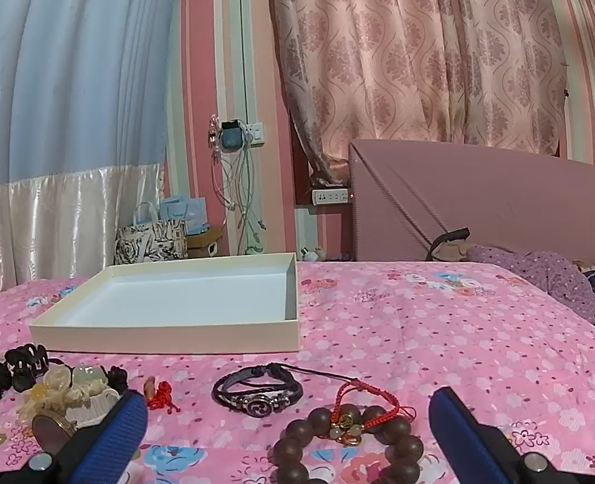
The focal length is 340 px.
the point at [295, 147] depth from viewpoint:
1.38 m
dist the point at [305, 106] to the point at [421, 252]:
0.73 m
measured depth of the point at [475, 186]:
1.30 m
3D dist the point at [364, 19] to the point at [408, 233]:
0.94 m
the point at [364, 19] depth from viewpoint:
1.22 m
